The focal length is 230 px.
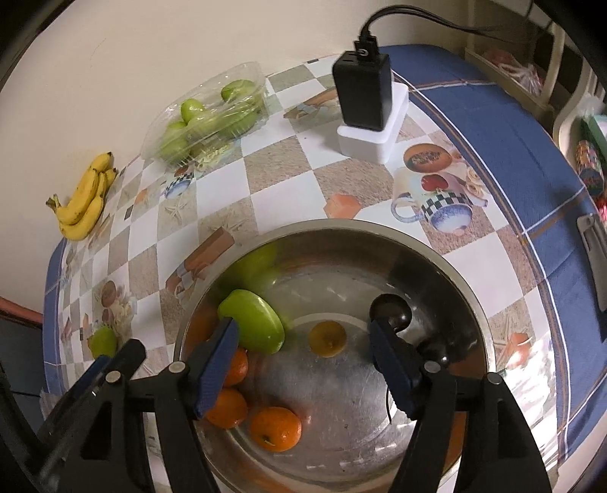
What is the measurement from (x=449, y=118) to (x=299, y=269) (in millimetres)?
247

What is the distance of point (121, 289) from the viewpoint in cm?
24.7

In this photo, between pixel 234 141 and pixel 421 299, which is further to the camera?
pixel 234 141

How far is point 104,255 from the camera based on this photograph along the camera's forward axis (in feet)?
0.934

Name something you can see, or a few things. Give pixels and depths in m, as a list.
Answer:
- steel bowl (450, 276): 0.124 m
- smooth green apple (252, 322): 0.154 m

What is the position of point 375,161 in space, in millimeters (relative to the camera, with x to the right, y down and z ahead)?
(69, -94, 198)

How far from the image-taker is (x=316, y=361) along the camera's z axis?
0.162 m

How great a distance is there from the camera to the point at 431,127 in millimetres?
196

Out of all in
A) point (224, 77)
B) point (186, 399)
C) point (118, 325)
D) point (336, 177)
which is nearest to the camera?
point (186, 399)

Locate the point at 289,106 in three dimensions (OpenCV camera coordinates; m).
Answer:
(-0.017, -0.205, 0.259)

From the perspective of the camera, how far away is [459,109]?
0.194m

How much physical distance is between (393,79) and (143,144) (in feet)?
1.229

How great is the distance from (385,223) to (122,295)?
32.6 cm

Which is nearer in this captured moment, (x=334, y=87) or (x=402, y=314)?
(x=402, y=314)

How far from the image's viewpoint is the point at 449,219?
0.542 feet

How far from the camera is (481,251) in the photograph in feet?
0.490

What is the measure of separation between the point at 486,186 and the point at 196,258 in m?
0.298

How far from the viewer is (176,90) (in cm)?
28.0
